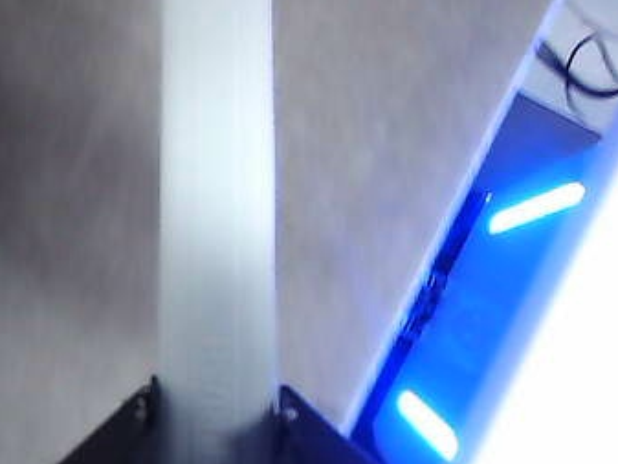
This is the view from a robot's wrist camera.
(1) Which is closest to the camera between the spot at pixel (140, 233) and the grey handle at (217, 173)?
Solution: the grey handle at (217, 173)
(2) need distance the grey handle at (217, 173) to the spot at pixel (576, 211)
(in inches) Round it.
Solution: roughly 9 in
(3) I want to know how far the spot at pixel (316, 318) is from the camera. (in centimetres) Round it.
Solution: roughly 27 cm
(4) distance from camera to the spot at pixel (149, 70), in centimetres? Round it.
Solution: roughly 26 cm
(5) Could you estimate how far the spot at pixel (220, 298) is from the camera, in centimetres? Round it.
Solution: roughly 11 cm
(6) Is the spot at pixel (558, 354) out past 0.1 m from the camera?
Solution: yes
